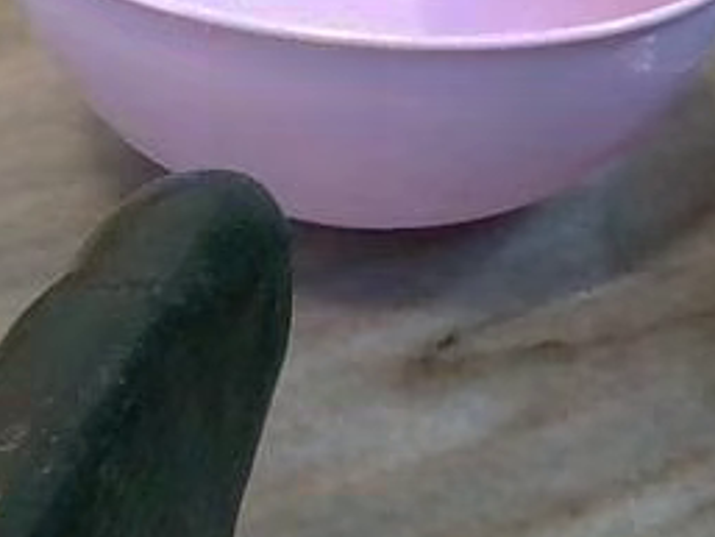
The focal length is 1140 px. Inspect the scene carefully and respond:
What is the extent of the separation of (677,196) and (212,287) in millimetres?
175

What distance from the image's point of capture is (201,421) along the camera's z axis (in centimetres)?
8.2

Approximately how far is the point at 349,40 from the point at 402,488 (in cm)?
7.1

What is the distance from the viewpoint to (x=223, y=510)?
0.09 meters

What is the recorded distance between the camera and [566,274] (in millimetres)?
221

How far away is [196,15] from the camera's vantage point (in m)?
0.16

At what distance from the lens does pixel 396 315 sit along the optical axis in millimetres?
211

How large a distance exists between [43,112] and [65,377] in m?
0.20

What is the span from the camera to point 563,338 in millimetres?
207

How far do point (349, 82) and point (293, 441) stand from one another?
6.0 cm

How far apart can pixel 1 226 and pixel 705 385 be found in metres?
0.14

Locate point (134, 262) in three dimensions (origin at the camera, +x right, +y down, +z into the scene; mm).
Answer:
(-15, -1, 83)

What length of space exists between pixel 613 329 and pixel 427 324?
0.04 m

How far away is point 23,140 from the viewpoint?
25.1 cm

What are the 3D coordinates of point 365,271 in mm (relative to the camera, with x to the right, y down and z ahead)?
(2, 0, 221)

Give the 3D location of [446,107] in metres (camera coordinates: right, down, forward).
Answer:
(0.014, -0.024, 0.170)

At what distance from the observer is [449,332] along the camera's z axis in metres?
0.21

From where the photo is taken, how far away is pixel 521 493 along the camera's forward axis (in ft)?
0.59
